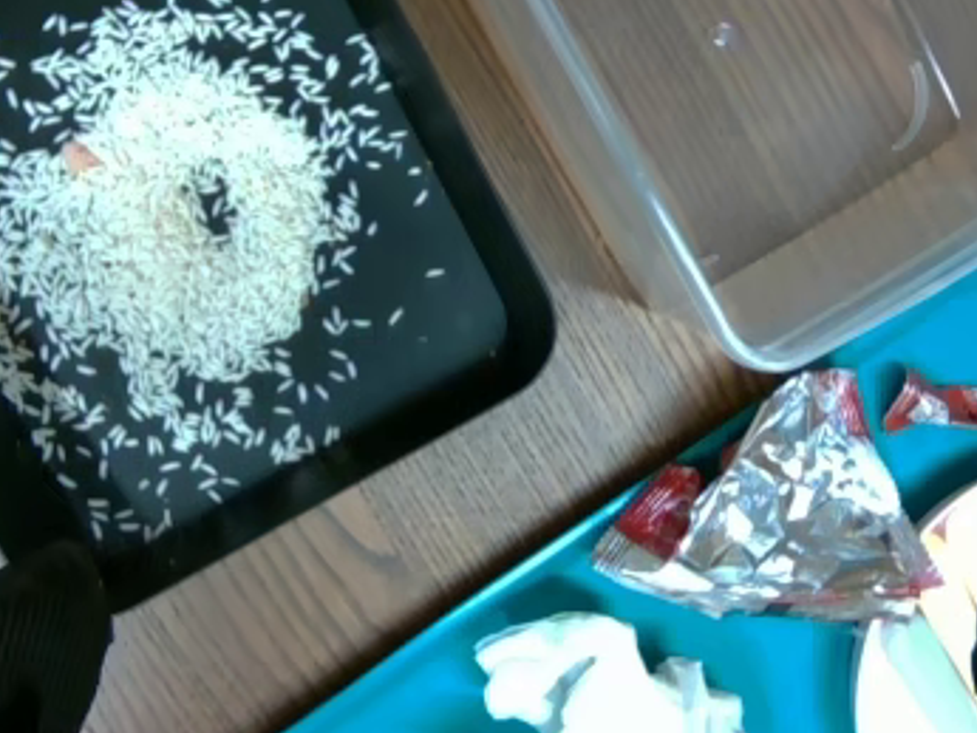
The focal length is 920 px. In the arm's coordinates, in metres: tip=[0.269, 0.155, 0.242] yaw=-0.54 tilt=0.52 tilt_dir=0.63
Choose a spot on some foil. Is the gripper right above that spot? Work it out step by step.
Foil: at (788, 539)
Going straight down, the gripper lands at: (388, 373)
Offset right in the image: about 0.141 m
Offset up in the image: about -0.058 m
Image right, in the arm's axes = (cos(yaw), sin(yaw)) = (cos(-0.54), sin(-0.54)) = (0.858, -0.514)
Image up, in the arm's axes = (-sin(yaw), cos(yaw)) = (0.514, 0.858)
Move = offset right * image right + offset up * image up = 0.141 * (0.858, -0.514) + (-0.058) * (0.514, 0.858) = (0.091, -0.122) m
Target = tip + move = (0.269, 0.155) + (0.091, -0.122) = (0.360, 0.033) m
Length of the move = sqrt(0.091^2 + (-0.122)^2) = 0.152 m
Lined up (within 0.02 m)? 0.152 >= 0.02, so no
